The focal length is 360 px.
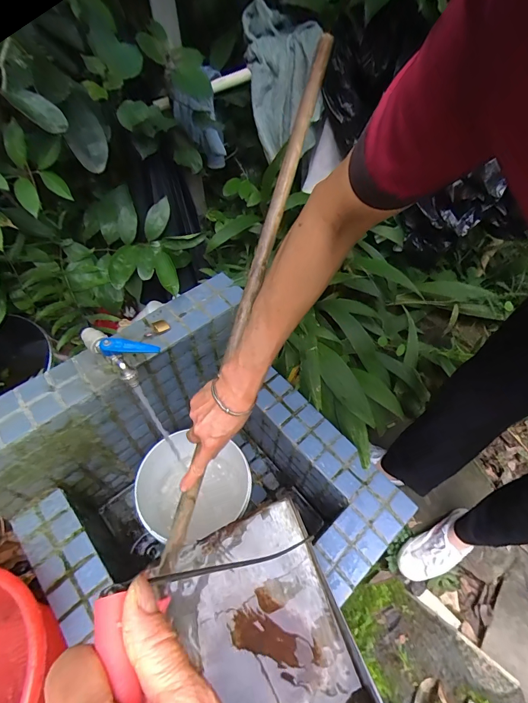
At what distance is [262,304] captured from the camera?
399 millimetres

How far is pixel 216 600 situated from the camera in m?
0.601

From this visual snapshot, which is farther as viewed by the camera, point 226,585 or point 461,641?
point 461,641

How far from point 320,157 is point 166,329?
19.45 inches

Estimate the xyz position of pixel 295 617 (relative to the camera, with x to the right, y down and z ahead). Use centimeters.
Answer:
(5.1, 44.1, 58.9)

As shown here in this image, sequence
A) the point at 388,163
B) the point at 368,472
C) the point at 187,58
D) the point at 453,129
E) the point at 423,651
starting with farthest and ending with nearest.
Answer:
the point at 423,651
the point at 368,472
the point at 187,58
the point at 388,163
the point at 453,129

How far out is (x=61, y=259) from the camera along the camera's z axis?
0.735m

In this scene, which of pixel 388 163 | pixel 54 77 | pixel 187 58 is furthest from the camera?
pixel 187 58

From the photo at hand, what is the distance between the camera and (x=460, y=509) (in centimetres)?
91.1

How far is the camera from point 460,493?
3.240 ft

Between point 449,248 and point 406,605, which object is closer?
point 449,248

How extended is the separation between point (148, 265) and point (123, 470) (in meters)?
0.502

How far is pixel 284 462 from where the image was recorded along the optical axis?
916 millimetres

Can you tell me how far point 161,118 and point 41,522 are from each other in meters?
0.770

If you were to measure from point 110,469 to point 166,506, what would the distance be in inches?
6.57

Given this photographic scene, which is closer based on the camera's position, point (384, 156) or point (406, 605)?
point (384, 156)

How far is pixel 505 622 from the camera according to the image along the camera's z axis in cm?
82.0

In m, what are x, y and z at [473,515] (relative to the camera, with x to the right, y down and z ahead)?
(0.454, 0.357, 0.773)

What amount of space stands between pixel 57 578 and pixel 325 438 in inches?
21.80

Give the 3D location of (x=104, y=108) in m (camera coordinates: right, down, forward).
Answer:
(-0.257, -0.392, 0.574)

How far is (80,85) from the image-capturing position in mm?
559

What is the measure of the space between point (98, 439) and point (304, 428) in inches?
16.68

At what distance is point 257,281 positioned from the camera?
0.484 meters
